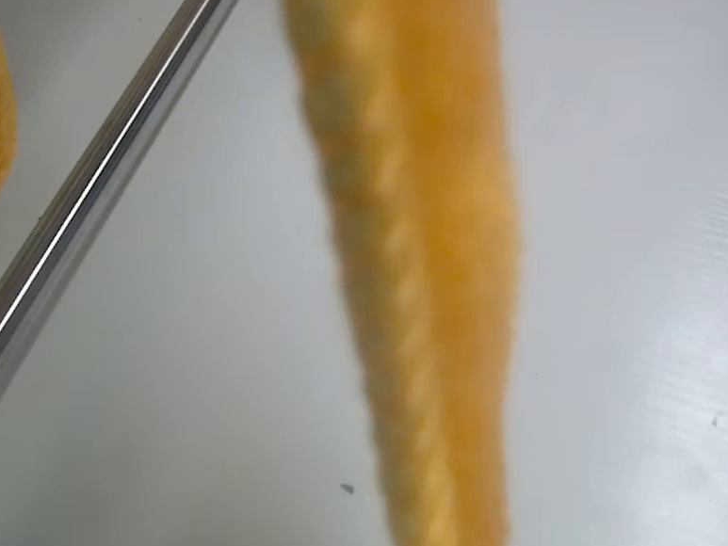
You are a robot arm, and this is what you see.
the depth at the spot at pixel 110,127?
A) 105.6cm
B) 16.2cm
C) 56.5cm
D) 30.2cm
D
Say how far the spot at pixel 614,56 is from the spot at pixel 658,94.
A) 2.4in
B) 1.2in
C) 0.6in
B
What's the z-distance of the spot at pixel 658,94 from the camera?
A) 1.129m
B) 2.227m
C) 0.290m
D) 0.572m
C
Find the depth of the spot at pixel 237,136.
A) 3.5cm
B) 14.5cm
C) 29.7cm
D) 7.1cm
C
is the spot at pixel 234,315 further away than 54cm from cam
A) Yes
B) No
B
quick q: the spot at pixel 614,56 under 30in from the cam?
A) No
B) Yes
B
